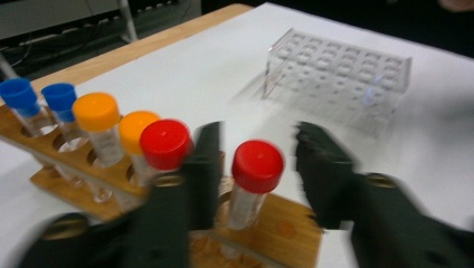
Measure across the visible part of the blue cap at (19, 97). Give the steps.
Real size ~ 1.8 cm
Edge pixels: (19, 78), (19, 108)
Size in the image = 108 - 78 = 30 px
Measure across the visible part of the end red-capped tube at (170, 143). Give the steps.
Real size ~ 1.7 cm
Edge pixels: (143, 153), (189, 137)
Size in the image = sqrt((189 - 143)**2 + (153 - 137)**2) = 49 px
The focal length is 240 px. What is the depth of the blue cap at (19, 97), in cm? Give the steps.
Distance = focal length * real size / size in the image = 240 * 1.8 / 30 = 14.4 cm
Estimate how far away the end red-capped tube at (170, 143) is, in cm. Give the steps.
Distance = focal length * real size / size in the image = 240 * 1.7 / 49 = 8.3 cm
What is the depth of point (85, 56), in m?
1.62
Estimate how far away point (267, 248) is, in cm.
11.6
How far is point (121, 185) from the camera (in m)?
0.14
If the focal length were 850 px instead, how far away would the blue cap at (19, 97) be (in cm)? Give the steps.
Distance = focal length * real size / size in the image = 850 * 1.8 / 30 = 51.0 cm
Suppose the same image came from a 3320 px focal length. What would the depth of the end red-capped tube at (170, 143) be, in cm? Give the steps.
Distance = focal length * real size / size in the image = 3320 * 1.7 / 49 = 115.2 cm
